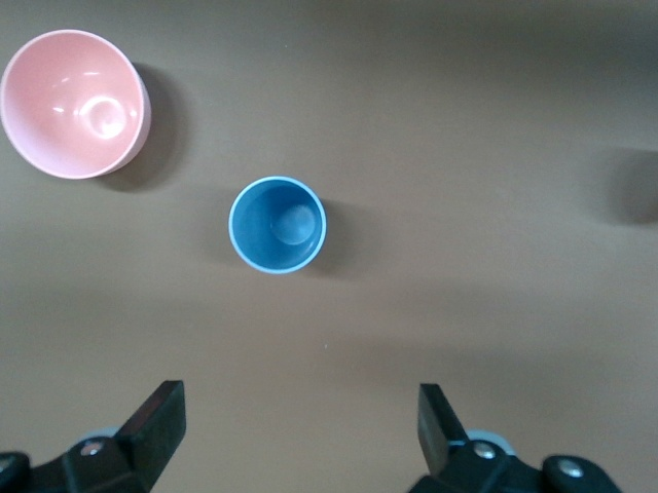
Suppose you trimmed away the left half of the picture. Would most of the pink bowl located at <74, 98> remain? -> no
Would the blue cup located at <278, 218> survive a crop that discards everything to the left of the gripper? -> no
